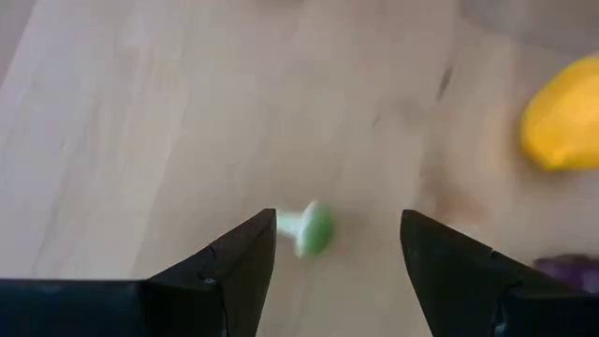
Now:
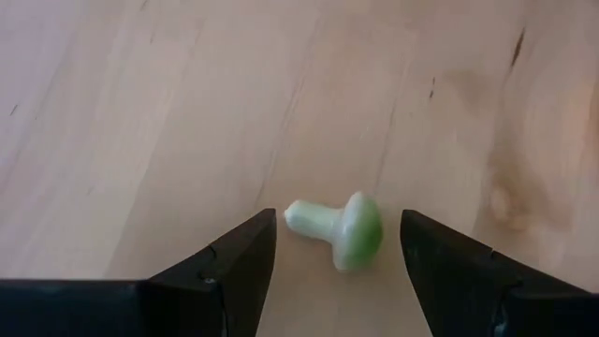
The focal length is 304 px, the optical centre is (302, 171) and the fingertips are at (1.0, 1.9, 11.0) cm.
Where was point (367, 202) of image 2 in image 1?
[321, 208]
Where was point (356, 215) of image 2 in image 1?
[311, 218]
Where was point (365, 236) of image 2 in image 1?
[319, 233]
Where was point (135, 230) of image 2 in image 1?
[152, 234]
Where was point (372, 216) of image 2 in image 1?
[323, 218]
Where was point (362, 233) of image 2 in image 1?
[317, 231]
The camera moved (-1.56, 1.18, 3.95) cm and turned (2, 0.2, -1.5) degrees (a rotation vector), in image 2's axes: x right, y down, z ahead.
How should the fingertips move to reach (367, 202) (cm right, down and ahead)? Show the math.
Match in image 1: (321, 208)
Lens distortion: small
With the camera's turn undone = (321, 208) rotated by (-2, -0.2, 1.5) degrees = (319, 219)
Parallax in x = 319 − 367 = -48 px
Pixels from centre = 319 − 302 = 17 px
Depth = (focal length × move right − pixels from centre × move ahead) / parallax = (304 × (-1.56) − 17 × 3.95) / (-48) = (-474.24 − 67.15) / (-48) = -541.39 / (-48) = 11.3 cm
Right of the camera = (x − centre x) × depth / focal length = (367 − 302) × 11.3 / 304 = 2.4 cm
Down from the camera = (y − centre y) × depth / focal length = (202 − 171) × 11.3 / 304 = 1.2 cm
Offset = (right, down, depth) − fingertips = (2.4, 1.2, 11.3) − (1.0, 1.9, 11.0) = (1.4, -0.7, 0.3) cm
Between the fingers? maybe
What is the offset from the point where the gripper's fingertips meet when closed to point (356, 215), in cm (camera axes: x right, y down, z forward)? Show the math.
Match in image 1: (311, 218)
Lens distortion: small
With the camera's turn undone = (311, 218) rotated by (-2, -0.2, 1.5) degrees = (309, 229)
Parallax in x = 309 − 356 = -47 px
Pixels from centre = 309 − 302 = 7 px
Depth = (focal length × move right − pixels from centre × move ahead) / parallax = (304 × (-1.56) − 7 × 3.95) / (-47) = (-474.24 − 27.65) / (-47) = -501.89 / (-47) = 10.7 cm
Right of the camera = (x − centre x) × depth / focal length = (356 − 302) × 10.7 / 304 = 1.9 cm
Down from the camera = (y − centre y) × depth / focal length = (215 − 171) × 10.7 / 304 = 1.5 cm
Offset = (right, down, depth) − fingertips = (1.9, 1.5, 10.7) − (1.0, 1.9, 11.0) = (0.9, -0.4, -0.3) cm
Between the fingers? yes
